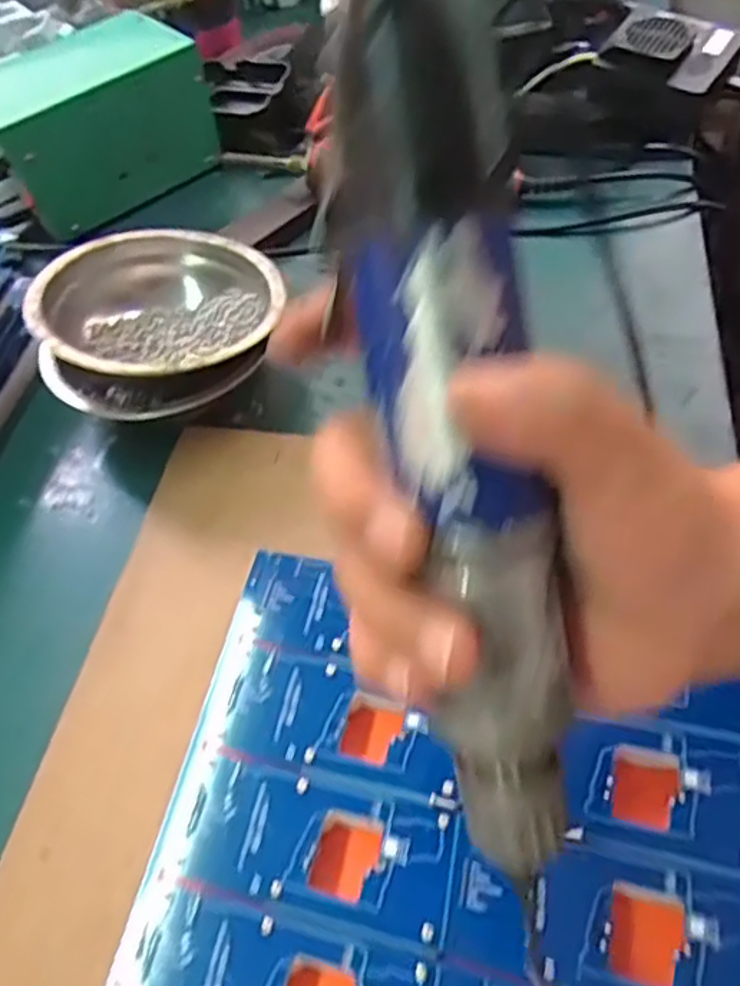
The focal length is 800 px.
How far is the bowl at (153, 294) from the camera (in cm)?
42.8
